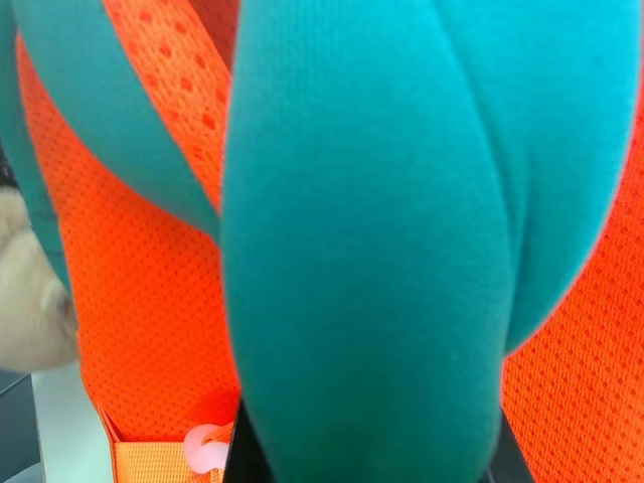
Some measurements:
Pixel [636, 395] appears at a camera distance of 100 mm.
Pixel [94, 248] appears at a camera distance of 99 mm.
Pixel [161, 367] appears at a camera distance of 111 mm.
Pixel [311, 174] appears at a camera distance of 65 mm.
Pixel [438, 207] appears at a camera distance of 61 mm.
Pixel [363, 230] appears at a camera distance of 63 mm.
